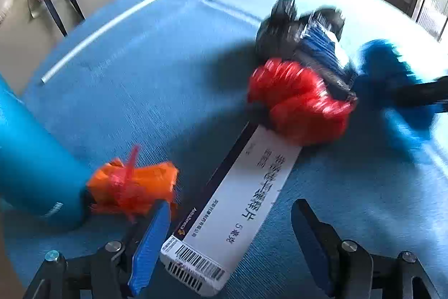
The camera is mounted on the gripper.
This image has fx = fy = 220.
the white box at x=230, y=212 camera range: 15.0 cm
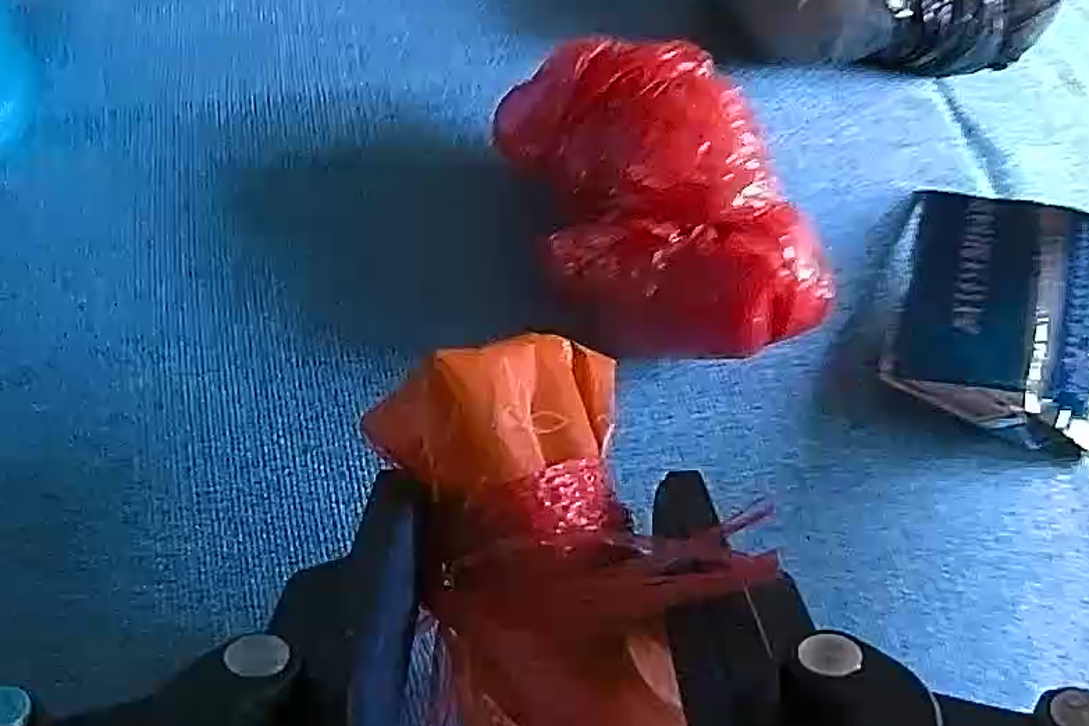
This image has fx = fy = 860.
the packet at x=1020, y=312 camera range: 17.3 cm
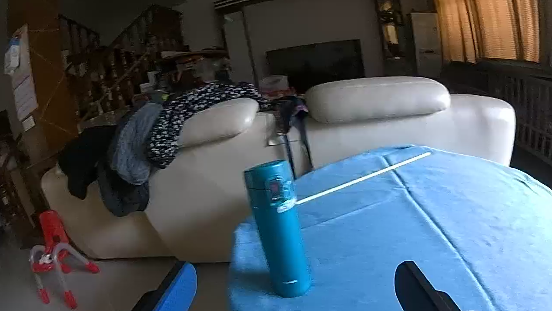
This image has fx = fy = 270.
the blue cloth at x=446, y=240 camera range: 45.6 cm
